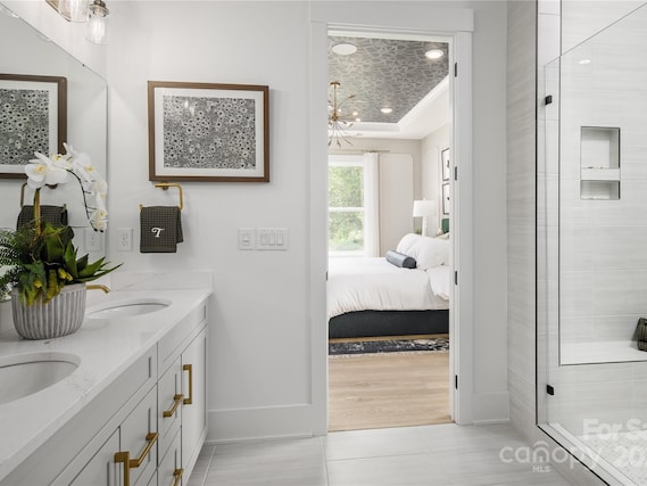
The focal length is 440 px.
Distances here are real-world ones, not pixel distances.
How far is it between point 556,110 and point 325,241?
136 centimetres

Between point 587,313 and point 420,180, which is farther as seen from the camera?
point 420,180

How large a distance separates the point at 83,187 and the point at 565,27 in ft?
7.85

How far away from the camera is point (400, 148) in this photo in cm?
699

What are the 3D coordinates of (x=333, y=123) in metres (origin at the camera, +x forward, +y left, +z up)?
(5.77, -0.14, 1.58)

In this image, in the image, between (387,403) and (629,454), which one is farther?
(387,403)

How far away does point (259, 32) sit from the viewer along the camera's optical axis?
2.40 meters

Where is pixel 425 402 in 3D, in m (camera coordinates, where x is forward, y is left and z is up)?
(2.83, -0.67, -1.04)

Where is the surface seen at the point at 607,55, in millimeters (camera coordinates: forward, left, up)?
(1855, -1231, 812)

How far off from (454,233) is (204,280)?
4.81ft

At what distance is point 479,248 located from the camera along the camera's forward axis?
2567 mm

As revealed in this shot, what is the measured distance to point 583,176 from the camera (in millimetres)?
2016

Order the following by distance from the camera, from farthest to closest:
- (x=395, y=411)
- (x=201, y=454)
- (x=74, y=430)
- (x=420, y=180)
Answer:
1. (x=420, y=180)
2. (x=395, y=411)
3. (x=201, y=454)
4. (x=74, y=430)

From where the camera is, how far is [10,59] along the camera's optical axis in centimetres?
160

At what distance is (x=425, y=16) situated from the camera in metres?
2.47

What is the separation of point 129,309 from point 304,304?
0.89m

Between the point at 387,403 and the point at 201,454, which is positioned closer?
the point at 201,454

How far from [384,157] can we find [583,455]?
5.45 m

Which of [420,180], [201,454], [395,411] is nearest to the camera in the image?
[201,454]

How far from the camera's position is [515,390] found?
2508mm

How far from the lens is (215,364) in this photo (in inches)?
95.2

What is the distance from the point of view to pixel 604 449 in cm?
187

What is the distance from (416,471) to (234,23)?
249 cm
